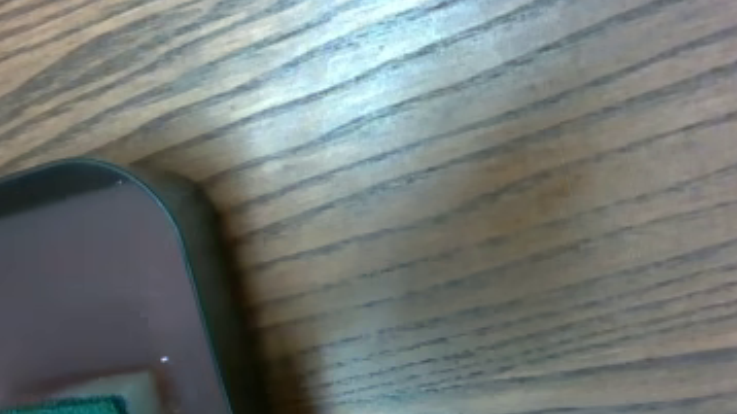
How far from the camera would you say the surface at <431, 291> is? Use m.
Roughly 0.183 m from the viewpoint.

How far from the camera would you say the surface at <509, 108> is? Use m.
Roughly 0.173 m from the viewpoint.

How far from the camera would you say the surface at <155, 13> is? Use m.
Roughly 0.178 m from the viewpoint.

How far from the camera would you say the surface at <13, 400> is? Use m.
Roughly 0.199 m from the viewpoint.

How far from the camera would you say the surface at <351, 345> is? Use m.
Roughly 0.187 m from the viewpoint.

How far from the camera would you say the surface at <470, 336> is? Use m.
Roughly 0.183 m from the viewpoint.

